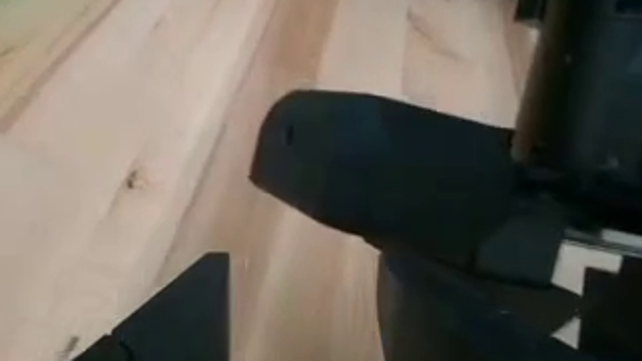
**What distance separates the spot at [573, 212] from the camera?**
about 153 mm

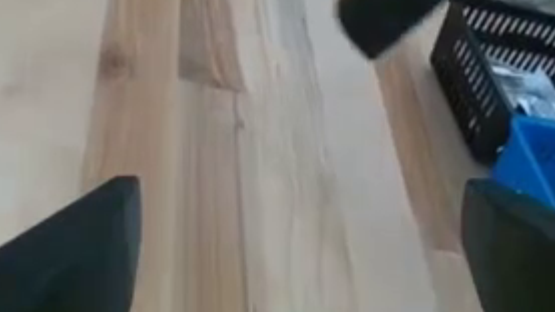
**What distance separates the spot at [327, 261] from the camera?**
about 320 mm

